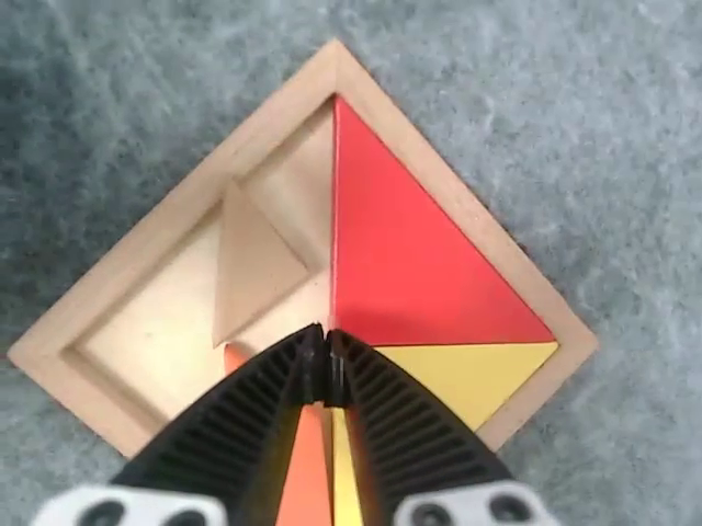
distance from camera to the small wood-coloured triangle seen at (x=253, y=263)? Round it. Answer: Roughly 14cm.
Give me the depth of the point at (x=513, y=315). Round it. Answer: It's 15cm away.
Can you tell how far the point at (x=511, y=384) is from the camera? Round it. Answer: Somewhere near 15cm.
